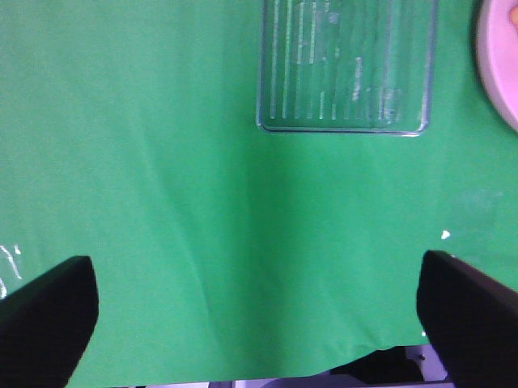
How far left/right, up/down and in/out from the fingertips is the pink plate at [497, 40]?
22.5cm right, then 5.7cm up, then 28.7cm forward
